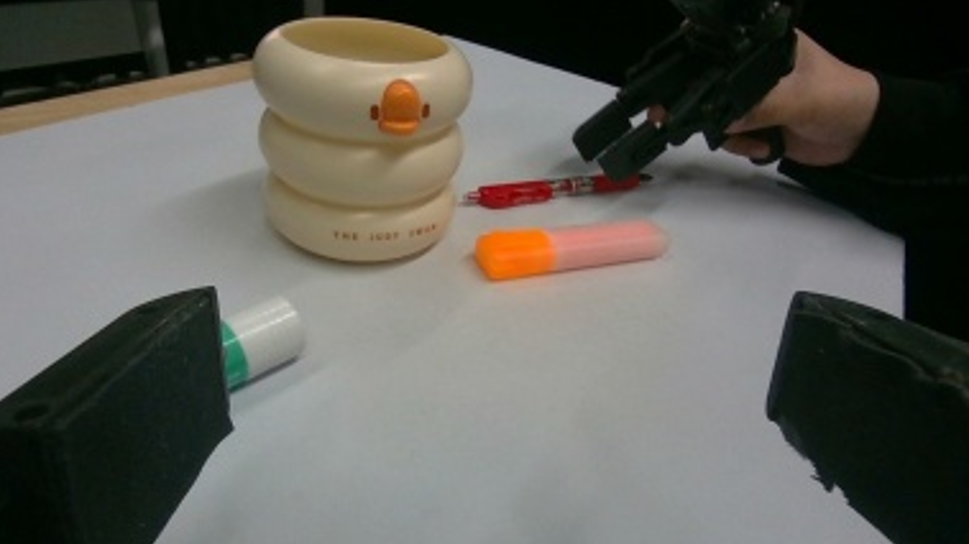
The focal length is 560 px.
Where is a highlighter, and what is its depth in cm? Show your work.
Position in the image: (530, 251)
Endpoints: (570, 228), (574, 269)
Size in the image = √((574 − 570)² + (269 − 228)²) = 41 px
Actual size ≈ 2.3 cm
Depth = focal length × actual size / size in the image = 560 × 2.3 / 41 = 31.4 cm
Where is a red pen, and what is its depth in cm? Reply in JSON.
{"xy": [510, 192], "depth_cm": 35.2}
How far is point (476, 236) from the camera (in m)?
0.322
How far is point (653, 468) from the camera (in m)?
0.207
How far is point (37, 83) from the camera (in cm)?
181.1
